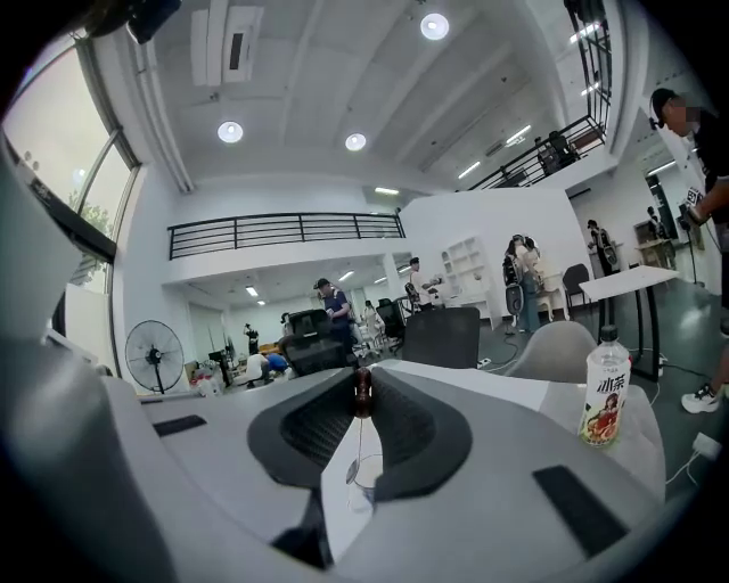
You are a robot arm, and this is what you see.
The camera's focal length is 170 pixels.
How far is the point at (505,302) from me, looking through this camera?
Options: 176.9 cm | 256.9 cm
256.9 cm
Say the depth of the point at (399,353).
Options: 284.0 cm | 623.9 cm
284.0 cm
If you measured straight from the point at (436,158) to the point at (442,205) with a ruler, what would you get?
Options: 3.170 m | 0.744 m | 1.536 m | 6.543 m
3.170 m
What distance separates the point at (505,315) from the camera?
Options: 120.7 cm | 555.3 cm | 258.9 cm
258.9 cm
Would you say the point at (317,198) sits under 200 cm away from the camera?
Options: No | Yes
No
